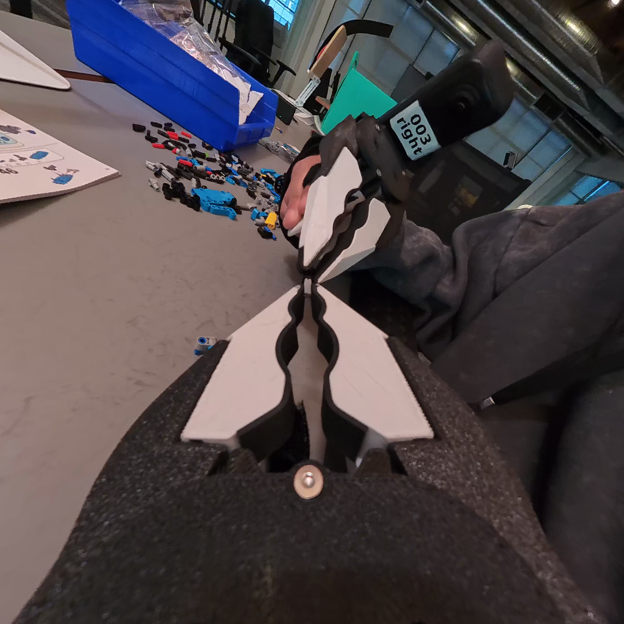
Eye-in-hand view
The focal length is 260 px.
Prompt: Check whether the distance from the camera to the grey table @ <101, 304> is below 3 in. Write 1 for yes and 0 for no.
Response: 0

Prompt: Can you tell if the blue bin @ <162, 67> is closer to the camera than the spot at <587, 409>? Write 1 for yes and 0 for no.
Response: 0

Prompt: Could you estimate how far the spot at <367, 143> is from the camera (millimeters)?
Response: approx. 198 mm

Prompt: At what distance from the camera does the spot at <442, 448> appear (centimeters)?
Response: approx. 6.1 cm

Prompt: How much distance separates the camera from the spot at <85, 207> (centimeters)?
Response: approx. 23.6 cm

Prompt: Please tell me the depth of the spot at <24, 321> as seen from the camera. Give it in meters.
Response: approx. 0.156 m

